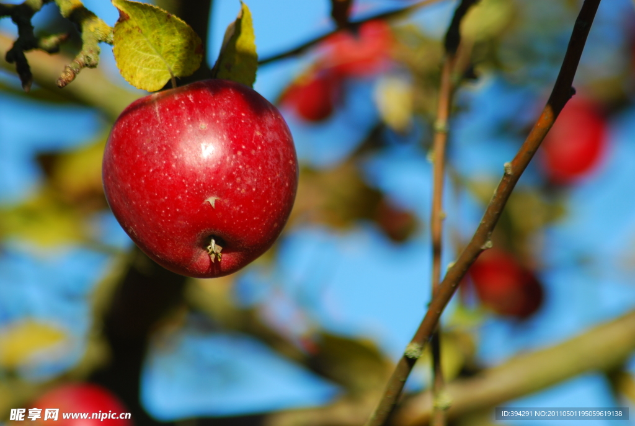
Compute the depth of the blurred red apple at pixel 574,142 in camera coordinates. From the lens, the blurred red apple at pixel 574,142 is about 72.1 centimeters away.
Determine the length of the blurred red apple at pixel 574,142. Physically, the blurred red apple at pixel 574,142 is about 7.0 centimeters in length.
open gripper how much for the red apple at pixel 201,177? The real-world width of the red apple at pixel 201,177 is close to 7.1 centimeters.
